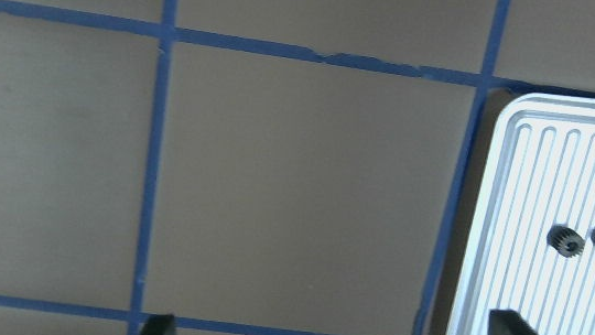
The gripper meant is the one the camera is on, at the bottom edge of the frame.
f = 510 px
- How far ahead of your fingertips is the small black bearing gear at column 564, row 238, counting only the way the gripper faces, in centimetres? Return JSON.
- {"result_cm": 24.9}
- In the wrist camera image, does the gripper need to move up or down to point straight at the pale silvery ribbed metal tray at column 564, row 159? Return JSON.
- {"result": "up"}
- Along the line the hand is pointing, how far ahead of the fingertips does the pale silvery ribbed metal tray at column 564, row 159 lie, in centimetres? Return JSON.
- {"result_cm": 25.0}
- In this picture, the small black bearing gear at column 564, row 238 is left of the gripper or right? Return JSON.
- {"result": "right"}
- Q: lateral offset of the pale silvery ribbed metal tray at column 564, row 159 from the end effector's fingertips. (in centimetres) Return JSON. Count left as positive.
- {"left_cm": -20.4}
